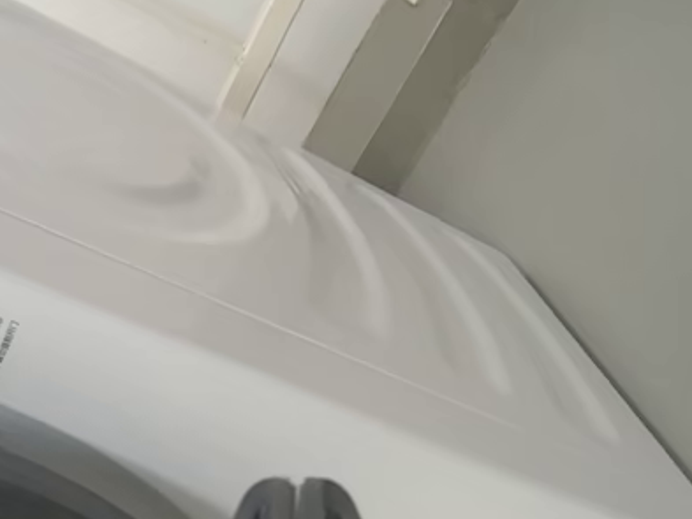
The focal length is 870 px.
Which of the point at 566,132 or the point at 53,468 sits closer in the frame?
the point at 53,468

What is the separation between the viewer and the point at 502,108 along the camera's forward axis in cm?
97.4

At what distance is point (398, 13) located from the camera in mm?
1075

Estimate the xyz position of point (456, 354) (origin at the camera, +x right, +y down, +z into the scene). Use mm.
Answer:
(64, 55, 497)

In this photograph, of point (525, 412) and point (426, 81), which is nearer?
point (525, 412)

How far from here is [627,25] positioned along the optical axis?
32.91 inches

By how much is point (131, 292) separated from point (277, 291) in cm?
9.9

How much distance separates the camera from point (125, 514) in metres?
0.346

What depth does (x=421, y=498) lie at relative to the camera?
0.407 meters

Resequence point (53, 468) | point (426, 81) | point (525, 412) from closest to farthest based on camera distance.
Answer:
point (53, 468) → point (525, 412) → point (426, 81)

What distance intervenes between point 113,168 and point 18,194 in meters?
0.090

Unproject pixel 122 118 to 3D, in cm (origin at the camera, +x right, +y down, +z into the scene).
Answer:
(-13.7, -8.6, 52.7)

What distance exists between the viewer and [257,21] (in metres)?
1.072

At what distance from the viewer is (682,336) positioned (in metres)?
0.621

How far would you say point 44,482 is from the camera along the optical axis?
327 millimetres

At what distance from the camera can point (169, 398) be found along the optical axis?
35.7cm

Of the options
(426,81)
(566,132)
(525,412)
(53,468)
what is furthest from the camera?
(426,81)

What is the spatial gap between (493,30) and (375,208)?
42.2 cm

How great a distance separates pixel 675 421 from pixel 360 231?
0.250m

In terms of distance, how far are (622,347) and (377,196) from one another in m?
0.222

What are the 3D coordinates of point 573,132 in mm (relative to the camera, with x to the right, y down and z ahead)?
(210, -116, 837)

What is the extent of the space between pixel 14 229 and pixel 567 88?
2.132 ft
